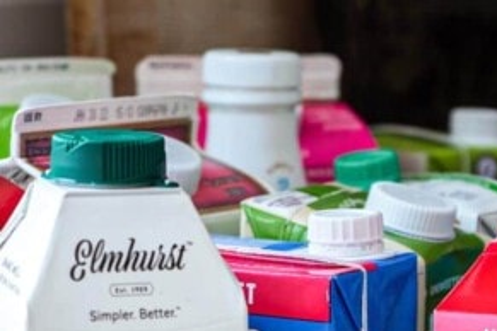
1. How do the spot at pixel [57, 87] and the green carton cap at [108, 157] compare, which is closer to the camera?
green carton cap at [108, 157]
2. What's the range from the camera to the spot at pixel [484, 297] in cm? Digits only.
92.5
3. What's the depth of the spot at pixel [118, 316] in this frame in cm? Digits only.
88.5
4. If you stretched a string from the spot at pixel [118, 316] straight to the green carton cap at [108, 157], how long would it be in cm? Digits only.
5.1
5. Along the viewing direction, how far away is the spot at pixel [154, 72] in cm? Digits only.
127.4
6. Distance, the spot at pixel [154, 72] to the spot at pixel [484, 297] in cm? Digits only.
39.2
